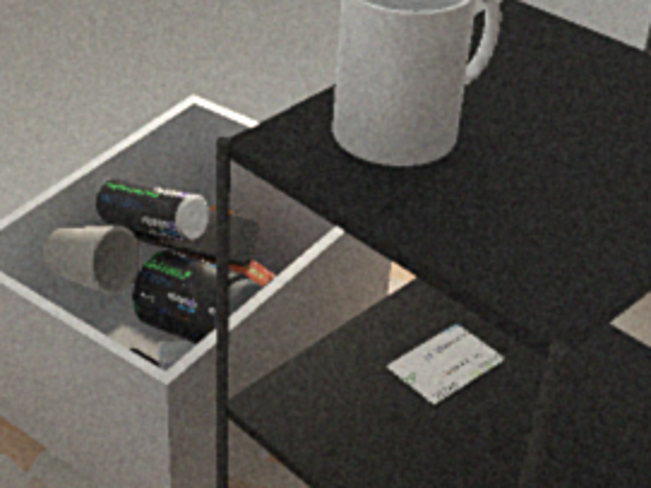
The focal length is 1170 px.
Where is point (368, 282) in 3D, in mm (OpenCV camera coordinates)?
(47, 43, 1368)

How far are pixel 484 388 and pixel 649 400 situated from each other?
131mm

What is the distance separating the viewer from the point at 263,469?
4.207 ft

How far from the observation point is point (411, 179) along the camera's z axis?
2.594ft

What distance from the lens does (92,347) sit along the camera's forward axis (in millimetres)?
1112

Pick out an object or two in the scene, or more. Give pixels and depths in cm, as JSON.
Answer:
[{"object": "mug", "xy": [407, 56], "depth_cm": 74.9}, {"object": "jar", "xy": [186, 294], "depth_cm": 122.9}, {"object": "card", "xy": [445, 364], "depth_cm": 103.3}, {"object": "can", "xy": [152, 210], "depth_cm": 127.6}]

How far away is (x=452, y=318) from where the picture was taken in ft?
3.543

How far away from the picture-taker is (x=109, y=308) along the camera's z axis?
1.457 metres

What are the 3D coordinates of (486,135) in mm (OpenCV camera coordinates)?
(110, -76, 835)

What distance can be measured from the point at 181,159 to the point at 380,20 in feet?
2.507

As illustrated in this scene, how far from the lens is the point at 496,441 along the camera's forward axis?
971 millimetres

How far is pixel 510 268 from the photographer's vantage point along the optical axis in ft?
2.379

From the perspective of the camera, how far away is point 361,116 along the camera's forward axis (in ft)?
2.582
